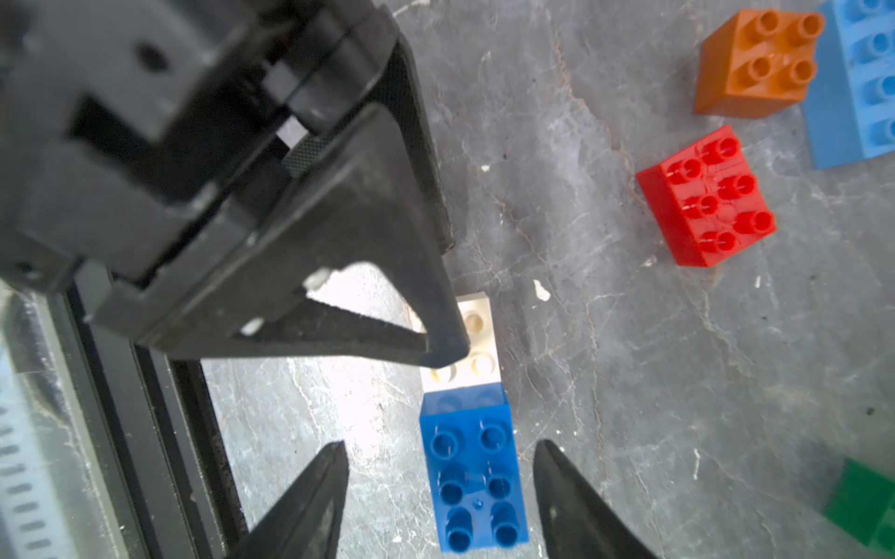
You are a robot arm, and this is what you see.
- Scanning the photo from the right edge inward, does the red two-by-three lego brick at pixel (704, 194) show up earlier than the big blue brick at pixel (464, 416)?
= yes
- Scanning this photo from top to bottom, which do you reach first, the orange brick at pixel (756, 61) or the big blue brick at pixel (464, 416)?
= the orange brick
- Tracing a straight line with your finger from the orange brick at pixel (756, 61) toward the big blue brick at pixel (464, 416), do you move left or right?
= left
